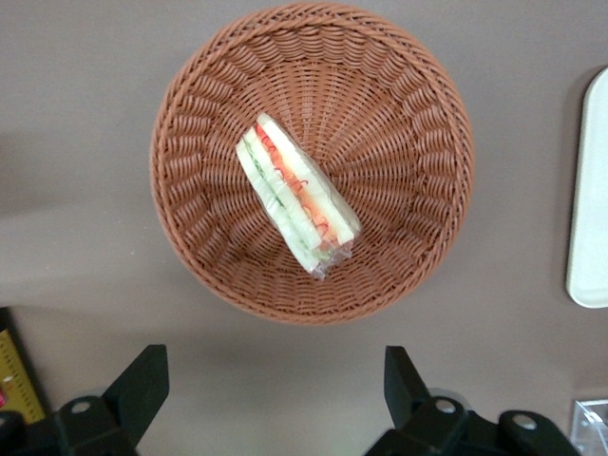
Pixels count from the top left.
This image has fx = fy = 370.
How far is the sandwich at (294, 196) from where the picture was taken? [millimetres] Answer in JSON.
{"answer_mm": 295}
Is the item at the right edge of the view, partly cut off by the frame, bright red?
No, the item at the right edge is white.
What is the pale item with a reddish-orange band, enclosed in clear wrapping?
A wrapped sandwich.
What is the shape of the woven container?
The woven container is round.
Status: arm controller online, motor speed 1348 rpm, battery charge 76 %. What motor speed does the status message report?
1348 rpm.
